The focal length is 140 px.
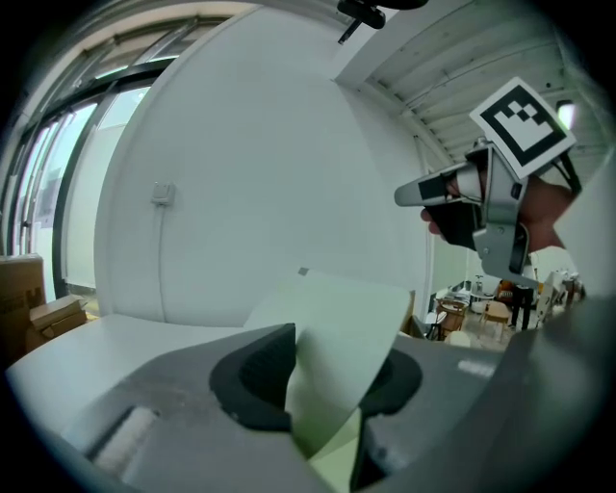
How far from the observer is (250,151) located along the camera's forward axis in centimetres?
55.1

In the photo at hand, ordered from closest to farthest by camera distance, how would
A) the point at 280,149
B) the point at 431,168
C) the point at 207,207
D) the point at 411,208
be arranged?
the point at 207,207 → the point at 280,149 → the point at 411,208 → the point at 431,168

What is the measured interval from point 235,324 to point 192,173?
65.5 cm

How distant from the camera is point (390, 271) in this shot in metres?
0.945

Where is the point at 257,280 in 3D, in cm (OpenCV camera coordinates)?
(-22.8, 12.5, 57.7)

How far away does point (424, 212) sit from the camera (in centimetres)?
16.1

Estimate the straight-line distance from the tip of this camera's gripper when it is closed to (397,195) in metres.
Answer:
0.174

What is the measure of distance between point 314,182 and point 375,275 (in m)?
0.666

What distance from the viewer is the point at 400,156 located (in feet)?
3.424

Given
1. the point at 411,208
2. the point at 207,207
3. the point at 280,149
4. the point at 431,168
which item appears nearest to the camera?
the point at 207,207

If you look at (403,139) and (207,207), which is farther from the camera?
(403,139)

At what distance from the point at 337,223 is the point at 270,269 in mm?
402

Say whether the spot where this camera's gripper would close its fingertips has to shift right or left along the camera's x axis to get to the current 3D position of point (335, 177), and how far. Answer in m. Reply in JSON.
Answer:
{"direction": "right", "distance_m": 0.118}

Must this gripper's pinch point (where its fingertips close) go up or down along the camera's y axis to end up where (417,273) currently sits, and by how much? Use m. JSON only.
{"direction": "down", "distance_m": 0.156}

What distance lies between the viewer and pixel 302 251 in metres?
0.663

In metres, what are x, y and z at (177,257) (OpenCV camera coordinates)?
(-0.521, 0.027, 0.444)

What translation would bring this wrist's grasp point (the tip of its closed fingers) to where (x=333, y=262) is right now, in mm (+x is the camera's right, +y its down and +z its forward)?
(100, 7, 623)

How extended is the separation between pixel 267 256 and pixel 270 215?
178 mm

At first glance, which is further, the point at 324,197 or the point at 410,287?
the point at 410,287

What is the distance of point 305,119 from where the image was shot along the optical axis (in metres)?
0.655

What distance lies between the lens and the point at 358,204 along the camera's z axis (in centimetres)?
80.7

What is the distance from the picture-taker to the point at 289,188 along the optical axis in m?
0.632

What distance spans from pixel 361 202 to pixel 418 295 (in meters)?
1.056

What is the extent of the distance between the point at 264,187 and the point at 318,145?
0.395m

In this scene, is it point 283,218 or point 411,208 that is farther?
point 411,208

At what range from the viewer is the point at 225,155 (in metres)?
0.507

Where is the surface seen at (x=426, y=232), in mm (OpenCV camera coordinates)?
(1143, -182, 1227)
